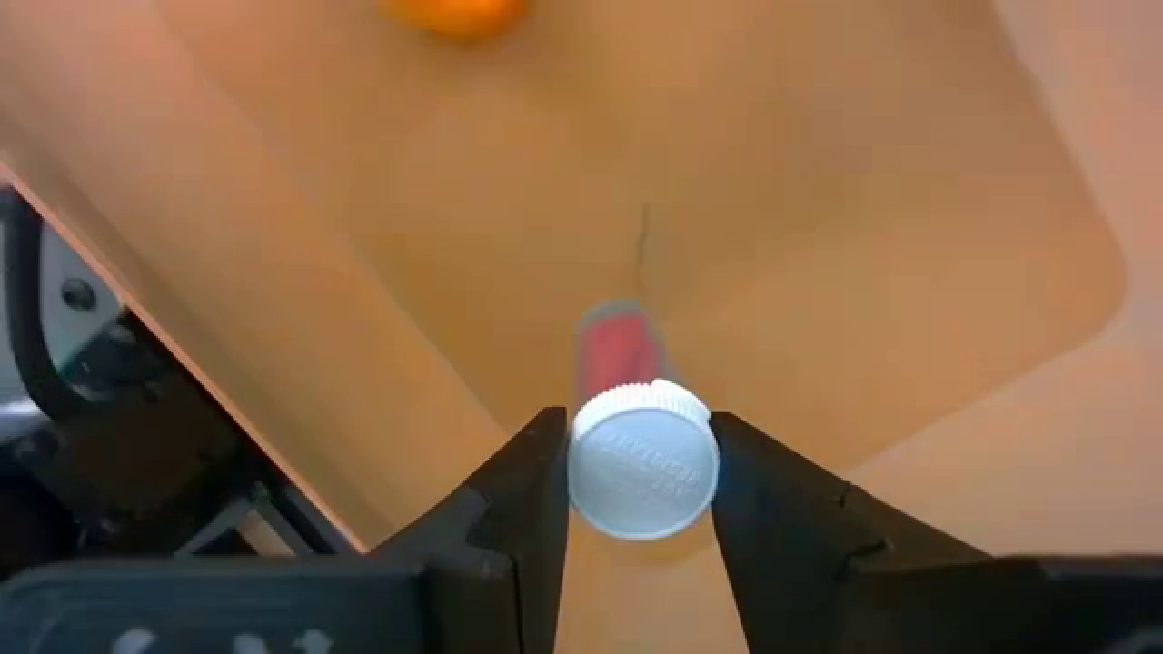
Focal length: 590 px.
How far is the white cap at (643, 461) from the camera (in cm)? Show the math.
Real size ≈ 2.7 cm
Edges: (643, 384), (643, 538)
Apparent size = 538 − 384 = 154 px
Depth = focal length × real size / apparent size = 590 × 2.7 / 154 = 10.3 cm
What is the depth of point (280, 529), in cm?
18.8
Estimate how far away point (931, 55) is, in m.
0.143
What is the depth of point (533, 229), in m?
0.166
